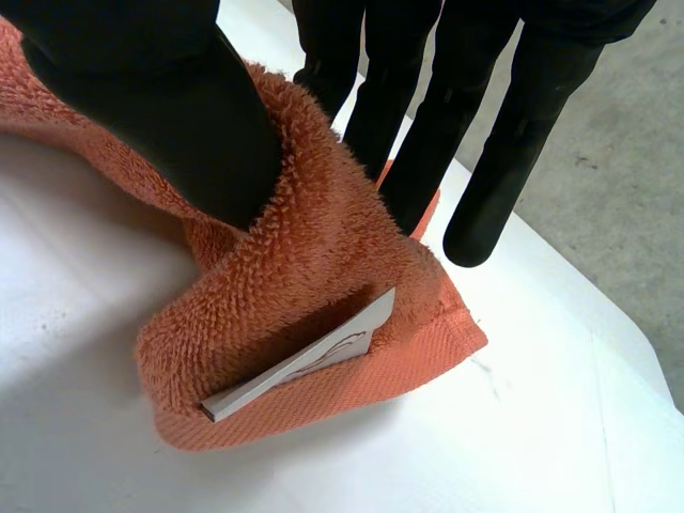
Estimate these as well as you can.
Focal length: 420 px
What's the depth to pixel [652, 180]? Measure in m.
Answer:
0.518 metres
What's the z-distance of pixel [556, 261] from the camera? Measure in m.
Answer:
0.552 metres
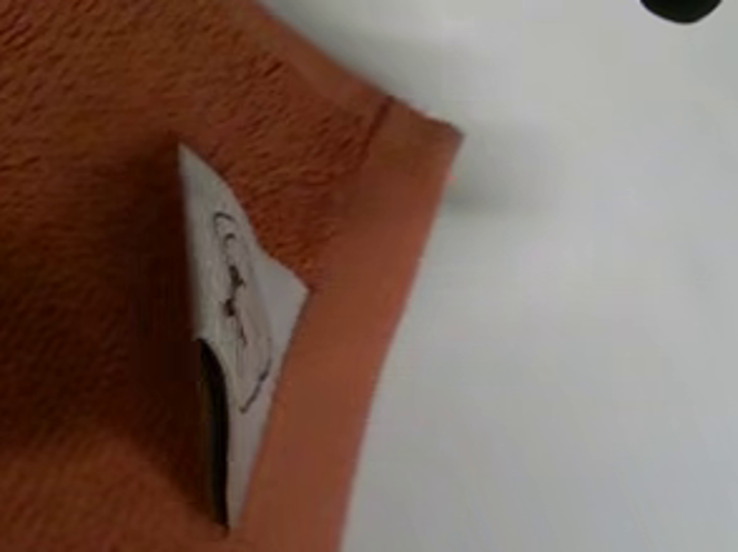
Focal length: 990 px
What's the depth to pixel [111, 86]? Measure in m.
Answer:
0.163 metres
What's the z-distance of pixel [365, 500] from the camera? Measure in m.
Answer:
0.165 metres
